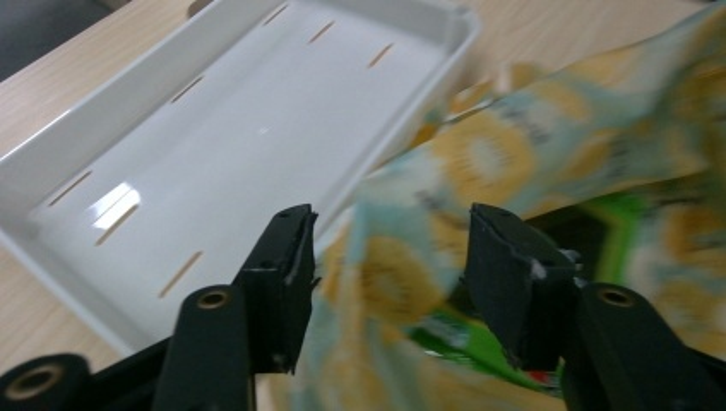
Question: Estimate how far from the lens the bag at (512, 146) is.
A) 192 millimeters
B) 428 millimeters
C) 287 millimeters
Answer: A

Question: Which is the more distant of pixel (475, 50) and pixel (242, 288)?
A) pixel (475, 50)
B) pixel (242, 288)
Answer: A

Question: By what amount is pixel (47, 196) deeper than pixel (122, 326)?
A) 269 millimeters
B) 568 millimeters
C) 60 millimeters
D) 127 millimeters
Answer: C

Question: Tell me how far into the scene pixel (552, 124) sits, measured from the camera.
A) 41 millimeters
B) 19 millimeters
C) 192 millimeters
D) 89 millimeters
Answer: C

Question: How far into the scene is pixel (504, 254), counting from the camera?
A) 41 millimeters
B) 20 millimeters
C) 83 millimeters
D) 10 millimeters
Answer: C

